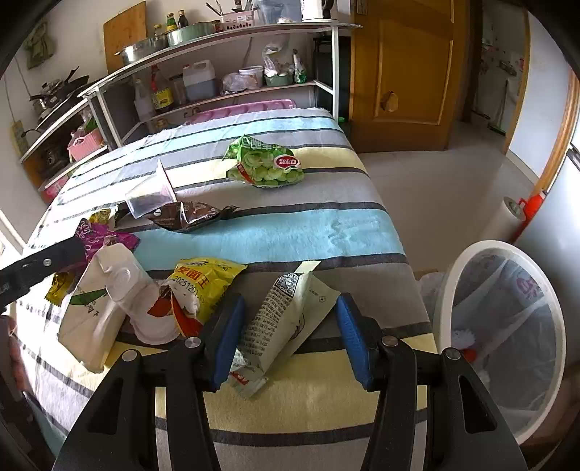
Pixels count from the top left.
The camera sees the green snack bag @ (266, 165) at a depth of 0.175 m.
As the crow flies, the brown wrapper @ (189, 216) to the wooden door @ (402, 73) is 1.238 m.
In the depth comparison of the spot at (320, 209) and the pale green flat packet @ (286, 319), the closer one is the pale green flat packet @ (286, 319).
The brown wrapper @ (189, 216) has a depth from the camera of 0.159 m.
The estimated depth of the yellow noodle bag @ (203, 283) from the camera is 0.111 m.
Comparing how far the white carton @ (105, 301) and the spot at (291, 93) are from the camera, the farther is the spot at (291, 93).
